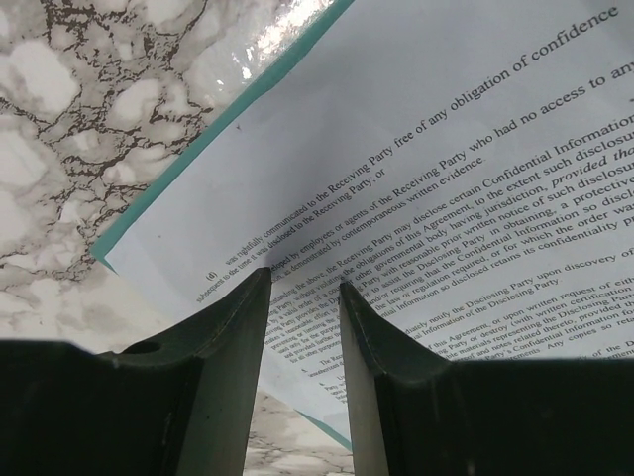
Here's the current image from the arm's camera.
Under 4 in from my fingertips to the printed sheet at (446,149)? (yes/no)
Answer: yes
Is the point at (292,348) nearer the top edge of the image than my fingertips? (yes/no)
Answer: no
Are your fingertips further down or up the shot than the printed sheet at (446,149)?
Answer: down
